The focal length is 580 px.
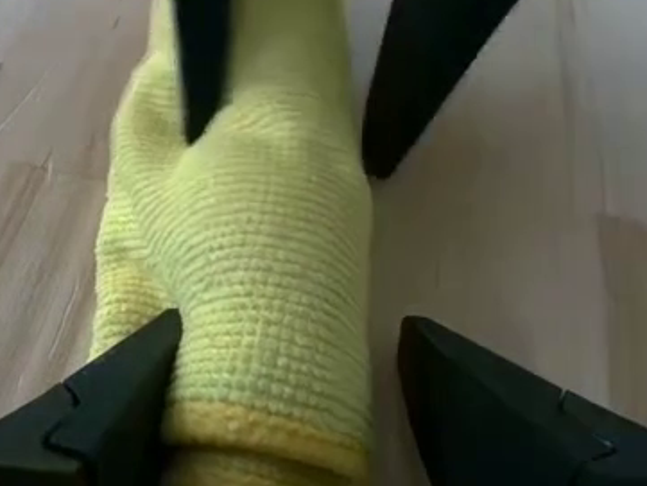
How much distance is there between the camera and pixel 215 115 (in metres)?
0.116

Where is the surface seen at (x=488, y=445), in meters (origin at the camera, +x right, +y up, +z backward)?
(0.021, -0.027, -0.079)

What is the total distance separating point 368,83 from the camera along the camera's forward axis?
16.6 cm

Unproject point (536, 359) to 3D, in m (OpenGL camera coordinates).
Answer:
(0.044, -0.024, -0.128)

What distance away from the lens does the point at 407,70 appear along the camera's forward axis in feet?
0.378

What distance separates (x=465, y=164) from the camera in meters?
0.153

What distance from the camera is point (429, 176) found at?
0.491 feet

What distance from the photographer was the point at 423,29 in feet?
0.359

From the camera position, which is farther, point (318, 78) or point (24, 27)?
point (24, 27)

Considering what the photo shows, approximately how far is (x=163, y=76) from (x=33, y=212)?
4.5cm

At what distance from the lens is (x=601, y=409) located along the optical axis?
0.248ft

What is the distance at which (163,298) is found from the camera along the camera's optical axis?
0.106 meters

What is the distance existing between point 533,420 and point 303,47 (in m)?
0.084

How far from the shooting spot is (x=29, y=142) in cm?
14.0

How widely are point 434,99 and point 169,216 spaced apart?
0.057 meters

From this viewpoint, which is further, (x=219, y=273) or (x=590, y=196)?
(x=590, y=196)

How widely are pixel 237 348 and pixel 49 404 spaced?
1.18 inches

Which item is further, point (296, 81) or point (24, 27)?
point (24, 27)

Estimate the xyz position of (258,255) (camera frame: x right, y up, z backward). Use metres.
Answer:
(-0.011, -0.002, -0.096)

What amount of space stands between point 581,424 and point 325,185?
5.6 centimetres

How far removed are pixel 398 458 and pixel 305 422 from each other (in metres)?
0.037
